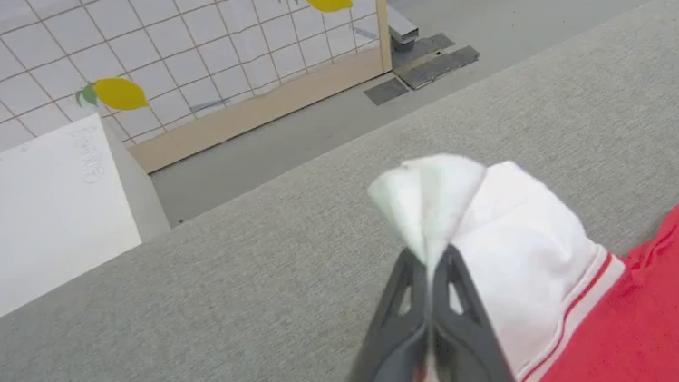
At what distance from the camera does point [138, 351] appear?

0.215 m

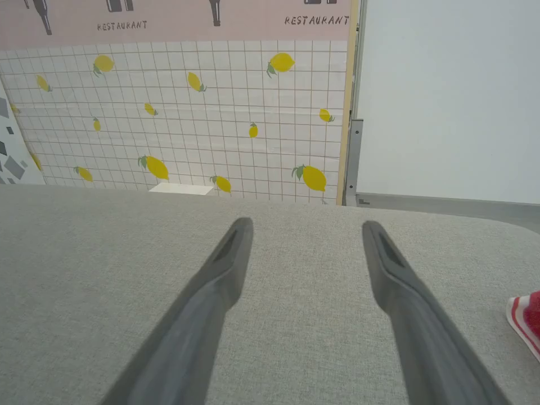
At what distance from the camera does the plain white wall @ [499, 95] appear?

0.817 m

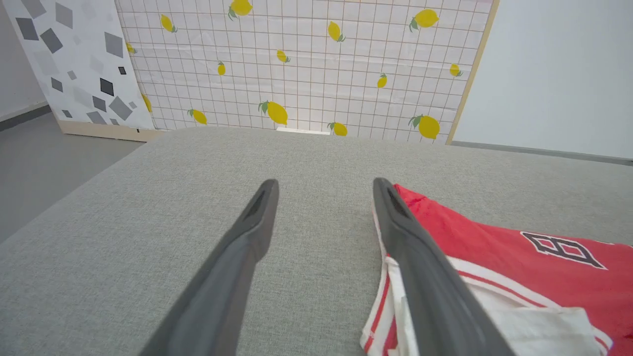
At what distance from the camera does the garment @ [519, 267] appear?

0.202 m

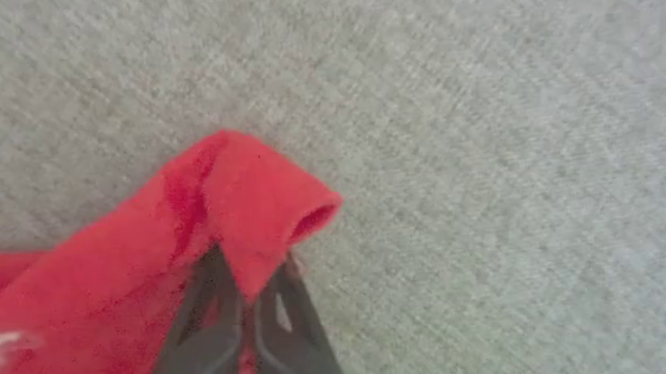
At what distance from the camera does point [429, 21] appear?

0.121 m

